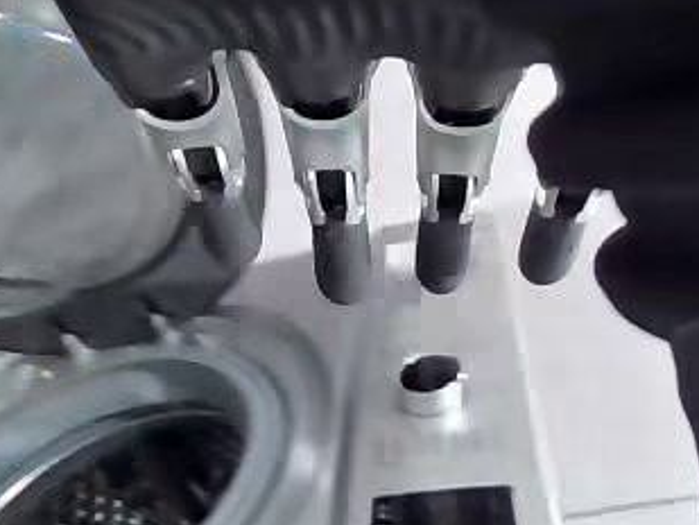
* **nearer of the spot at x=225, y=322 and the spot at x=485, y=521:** spot at x=485, y=521
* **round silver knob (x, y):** x=430, y=383
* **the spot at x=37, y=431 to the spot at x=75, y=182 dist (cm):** 23.6
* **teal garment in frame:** no
